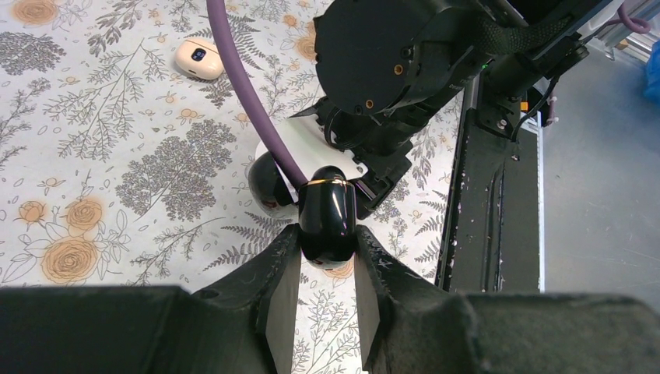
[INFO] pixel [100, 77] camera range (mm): 356
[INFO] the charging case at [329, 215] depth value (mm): 121
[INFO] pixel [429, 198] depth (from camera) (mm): 414
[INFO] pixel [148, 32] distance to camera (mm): 396
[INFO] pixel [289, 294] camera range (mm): 109
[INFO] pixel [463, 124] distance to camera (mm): 487
